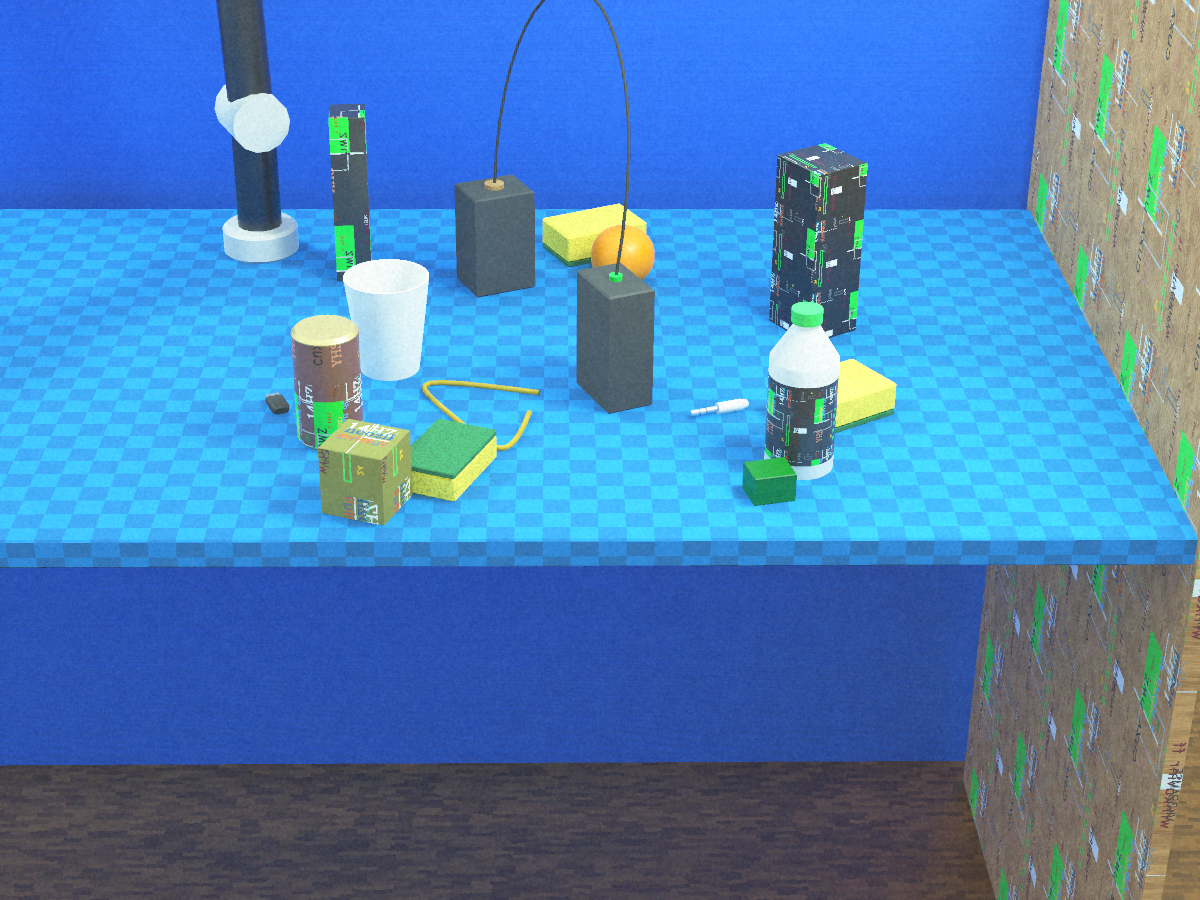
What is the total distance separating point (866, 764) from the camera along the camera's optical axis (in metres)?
3.160

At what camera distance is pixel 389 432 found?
199.8 centimetres

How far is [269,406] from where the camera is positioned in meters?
2.184

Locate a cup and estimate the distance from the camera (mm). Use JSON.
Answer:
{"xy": [388, 315], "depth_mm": 2203}

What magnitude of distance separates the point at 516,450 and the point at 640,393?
0.156 m

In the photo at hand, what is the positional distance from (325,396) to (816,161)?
59.4 cm

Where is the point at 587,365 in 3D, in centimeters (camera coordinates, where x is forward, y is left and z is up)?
(220.9, 1.3, 8.7)

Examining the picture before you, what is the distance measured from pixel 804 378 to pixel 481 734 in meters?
1.269

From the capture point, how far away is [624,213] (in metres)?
2.141

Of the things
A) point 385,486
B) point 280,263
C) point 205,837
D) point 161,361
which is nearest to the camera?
point 385,486

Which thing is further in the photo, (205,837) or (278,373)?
(205,837)

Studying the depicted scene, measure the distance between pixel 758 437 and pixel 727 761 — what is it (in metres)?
1.122

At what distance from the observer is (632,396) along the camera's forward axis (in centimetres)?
218.9

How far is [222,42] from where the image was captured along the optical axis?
2.415m

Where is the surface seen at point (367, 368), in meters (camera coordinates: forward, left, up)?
(2.250, 0.245, 0.086)

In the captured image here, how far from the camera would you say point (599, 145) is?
2.698 metres

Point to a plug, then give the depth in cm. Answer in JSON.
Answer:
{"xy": [277, 403], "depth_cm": 218.3}

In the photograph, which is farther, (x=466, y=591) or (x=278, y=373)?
(x=466, y=591)

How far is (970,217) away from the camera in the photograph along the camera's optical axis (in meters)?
2.661
